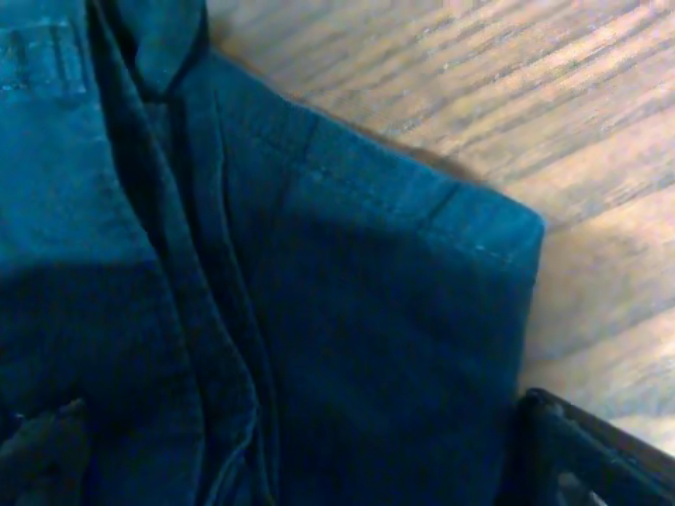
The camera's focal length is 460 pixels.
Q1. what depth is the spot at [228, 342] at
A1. 0.104 metres

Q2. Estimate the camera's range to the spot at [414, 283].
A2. 0.104 metres

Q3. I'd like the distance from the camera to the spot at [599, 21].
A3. 0.118 metres

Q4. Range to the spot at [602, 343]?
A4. 0.105 metres

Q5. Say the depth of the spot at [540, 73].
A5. 0.117 metres

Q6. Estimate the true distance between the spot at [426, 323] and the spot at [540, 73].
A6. 0.069 metres

